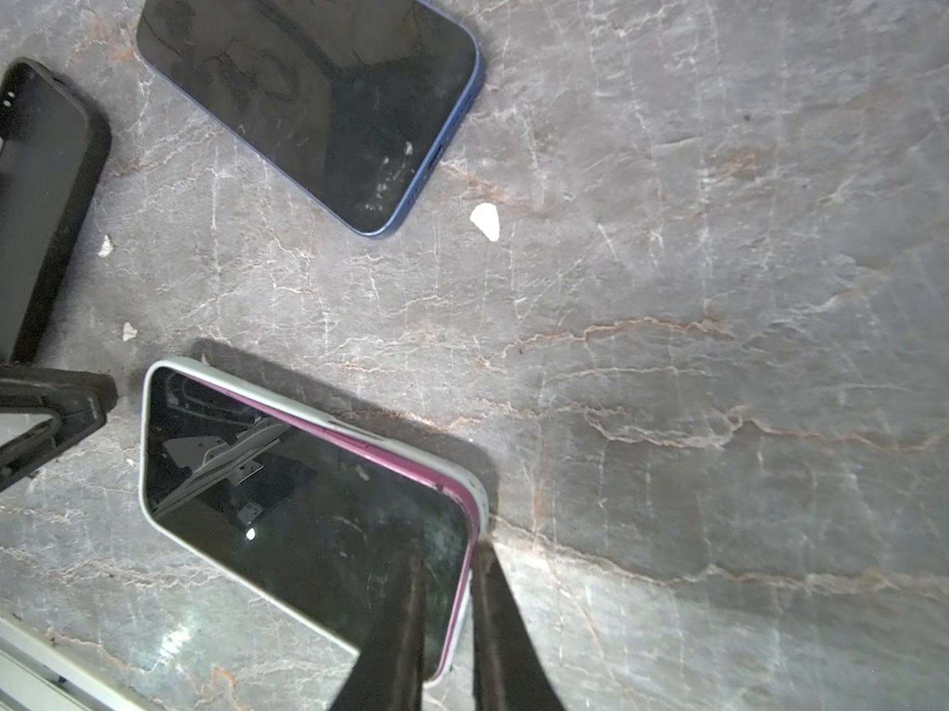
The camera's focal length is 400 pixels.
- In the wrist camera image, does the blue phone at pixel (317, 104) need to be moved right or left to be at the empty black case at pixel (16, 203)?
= left
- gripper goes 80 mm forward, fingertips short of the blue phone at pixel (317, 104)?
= yes
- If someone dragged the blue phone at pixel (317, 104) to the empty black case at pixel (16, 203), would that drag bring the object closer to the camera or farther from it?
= farther
